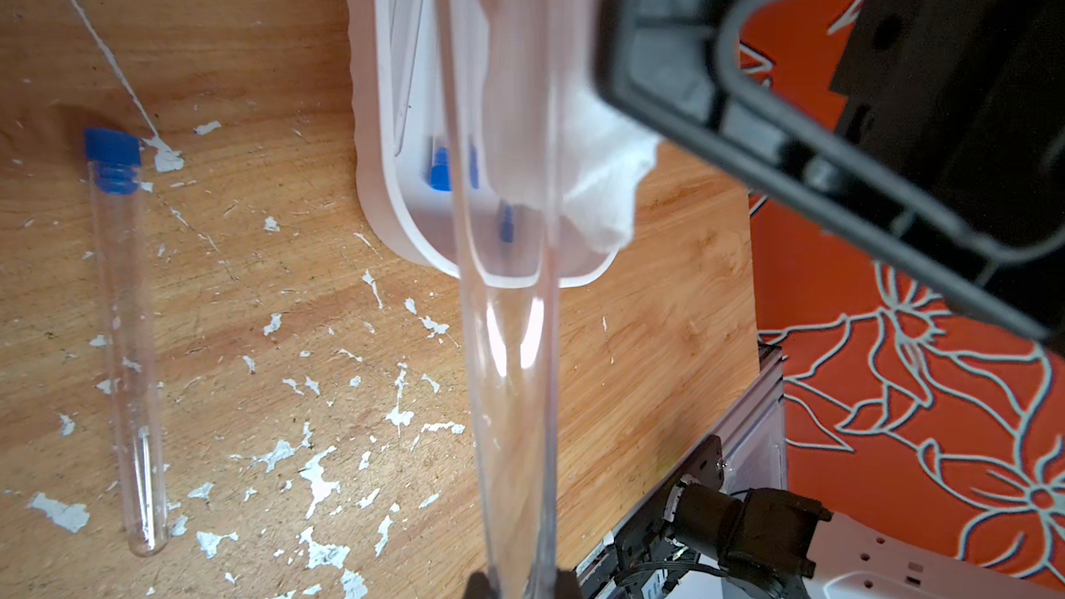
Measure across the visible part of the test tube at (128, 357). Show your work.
Physical span ~ 15.9 cm
Opposite edges: (111, 131), (143, 555)
Span in pixels = sqrt((143 - 111)**2 + (555 - 131)**2) = 425 px
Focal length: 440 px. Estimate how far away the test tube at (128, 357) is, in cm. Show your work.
Depth = focal length * physical span / span in pixels = 440 * 15.9 / 425 = 16.5 cm
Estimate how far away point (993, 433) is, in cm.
52.4
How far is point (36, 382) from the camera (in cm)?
16.6
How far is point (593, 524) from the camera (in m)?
0.401
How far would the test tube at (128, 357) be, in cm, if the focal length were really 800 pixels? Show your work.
Depth = focal length * physical span / span in pixels = 800 * 15.9 / 425 = 29.9 cm
